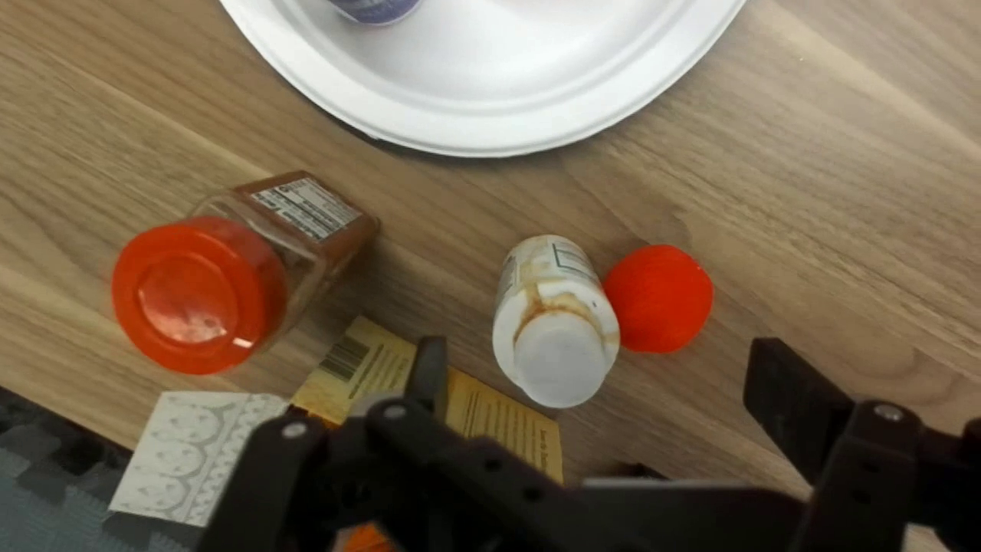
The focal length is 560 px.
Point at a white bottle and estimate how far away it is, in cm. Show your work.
Location: (556, 328)
Opposite edges: (494, 348), (605, 297)
Apparent size = √((605 − 494)² + (348 − 297)²) = 122 px
Actual size ≈ 4.0 cm
Depth = focal length × actual size / apparent size = 560 × 4.0 / 122 = 18.4 cm
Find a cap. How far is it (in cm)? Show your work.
Location: (199, 274)
Opposite edges: (117, 318), (284, 273)
Apparent size = √((284 − 117)² + (318 − 273)²) = 173 px
Actual size ≈ 4.6 cm
Depth = focal length × actual size / apparent size = 560 × 4.6 / 173 = 14.9 cm
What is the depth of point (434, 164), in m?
0.24
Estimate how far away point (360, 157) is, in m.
0.24
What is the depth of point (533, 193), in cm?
24.4
